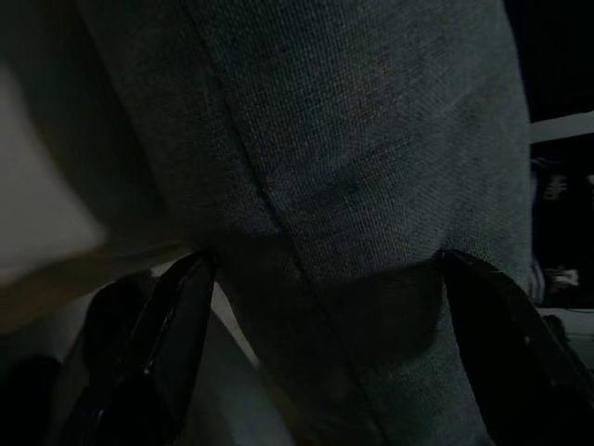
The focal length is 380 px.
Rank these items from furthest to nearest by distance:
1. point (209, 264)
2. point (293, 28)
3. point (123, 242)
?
1. point (123, 242)
2. point (209, 264)
3. point (293, 28)

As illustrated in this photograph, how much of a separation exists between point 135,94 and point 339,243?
0.062 m

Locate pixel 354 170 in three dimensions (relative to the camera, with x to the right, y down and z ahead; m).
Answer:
(0.013, -0.012, 0.087)

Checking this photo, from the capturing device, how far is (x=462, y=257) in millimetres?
93

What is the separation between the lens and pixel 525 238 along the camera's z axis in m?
0.125

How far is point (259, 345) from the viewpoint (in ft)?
0.441

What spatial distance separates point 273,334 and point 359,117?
7.8 centimetres

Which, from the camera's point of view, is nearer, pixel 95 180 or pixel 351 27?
pixel 351 27

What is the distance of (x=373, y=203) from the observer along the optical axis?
0.093m

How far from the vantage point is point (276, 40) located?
0.070 m

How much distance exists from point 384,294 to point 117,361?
0.070 metres

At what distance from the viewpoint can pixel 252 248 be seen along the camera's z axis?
9.7 centimetres

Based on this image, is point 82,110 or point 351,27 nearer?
point 351,27

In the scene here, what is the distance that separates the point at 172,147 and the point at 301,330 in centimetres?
6.7

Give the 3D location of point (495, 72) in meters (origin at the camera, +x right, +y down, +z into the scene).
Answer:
(0.051, -0.039, 0.097)

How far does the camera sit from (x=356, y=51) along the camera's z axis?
0.073 m

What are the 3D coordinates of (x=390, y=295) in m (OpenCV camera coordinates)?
(0.026, 0.021, 0.107)

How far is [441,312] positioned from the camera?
0.113 meters

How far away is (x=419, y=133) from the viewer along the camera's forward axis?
88mm

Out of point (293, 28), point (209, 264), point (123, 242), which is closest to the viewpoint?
point (293, 28)

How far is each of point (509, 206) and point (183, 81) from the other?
10.2 centimetres

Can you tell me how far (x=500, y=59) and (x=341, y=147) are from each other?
53 millimetres
